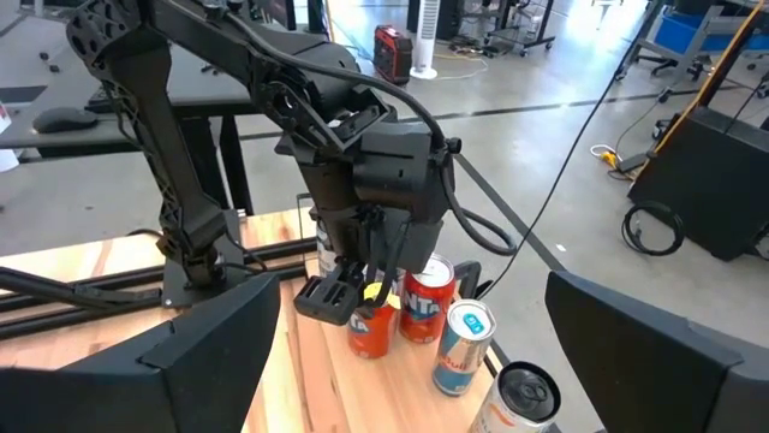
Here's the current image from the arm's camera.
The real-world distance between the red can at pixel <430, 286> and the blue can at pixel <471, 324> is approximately 70 millimetres.
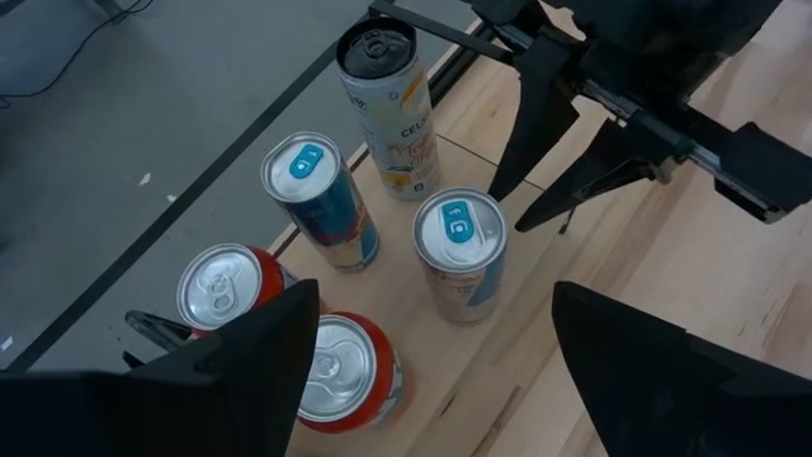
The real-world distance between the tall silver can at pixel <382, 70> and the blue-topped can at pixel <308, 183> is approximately 84 millimetres.
